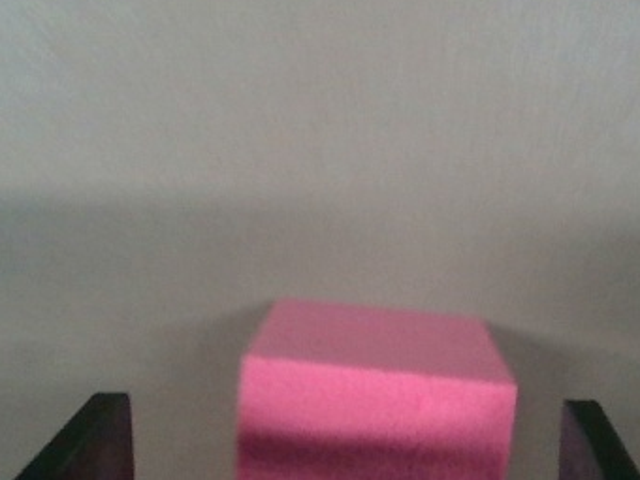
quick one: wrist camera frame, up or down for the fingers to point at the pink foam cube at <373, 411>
up
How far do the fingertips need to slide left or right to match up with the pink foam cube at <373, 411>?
6 mm right
